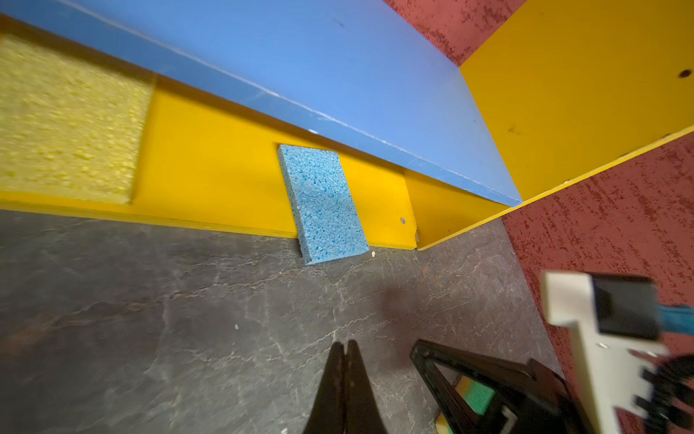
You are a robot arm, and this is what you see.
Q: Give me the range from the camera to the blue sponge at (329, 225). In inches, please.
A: approx. 9.8 inches
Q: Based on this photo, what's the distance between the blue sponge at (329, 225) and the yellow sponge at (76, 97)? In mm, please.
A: approx. 204 millimetres
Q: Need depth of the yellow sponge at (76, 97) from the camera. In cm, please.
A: approx. 16.4 centimetres
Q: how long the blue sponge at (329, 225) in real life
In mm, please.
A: approx. 120 millimetres
